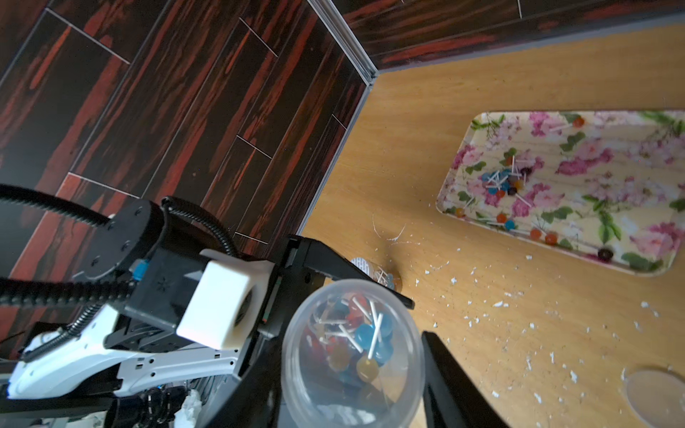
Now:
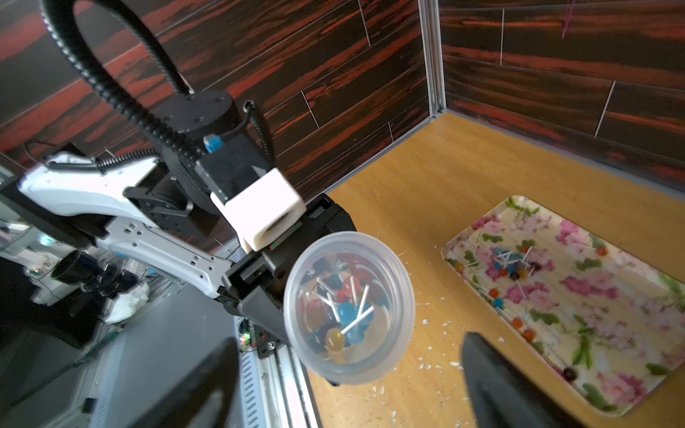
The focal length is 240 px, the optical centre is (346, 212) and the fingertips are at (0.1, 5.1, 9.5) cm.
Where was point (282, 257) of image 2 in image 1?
[278, 323]
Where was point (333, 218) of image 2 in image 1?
[307, 255]
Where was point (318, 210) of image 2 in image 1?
[292, 254]
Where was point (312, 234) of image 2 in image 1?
[296, 282]
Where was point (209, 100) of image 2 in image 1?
[130, 216]
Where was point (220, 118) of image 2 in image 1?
[145, 232]
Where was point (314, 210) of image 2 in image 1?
[288, 255]
